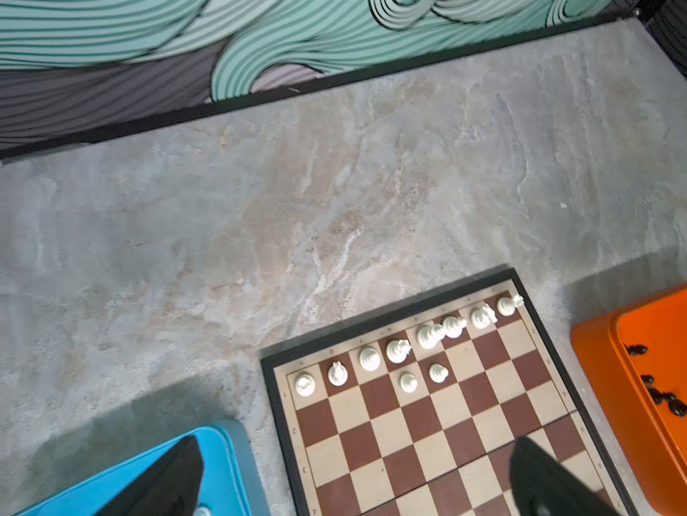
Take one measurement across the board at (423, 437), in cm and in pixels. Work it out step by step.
Physical size ≈ 29.1 cm
Endpoints: (287, 472), (579, 399)
Apparent size = sqrt((579 - 287)^2 + (472 - 399)^2) = 301 px
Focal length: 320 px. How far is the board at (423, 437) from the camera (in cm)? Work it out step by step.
Depth = focal length * physical size / apparent size = 320 * 29.1 / 301 = 30.9 cm
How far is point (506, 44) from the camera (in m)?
0.52
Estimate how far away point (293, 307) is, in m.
0.35
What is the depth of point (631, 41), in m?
0.52
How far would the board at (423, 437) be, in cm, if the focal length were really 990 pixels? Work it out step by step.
Depth = focal length * physical size / apparent size = 990 * 29.1 / 301 = 95.7 cm
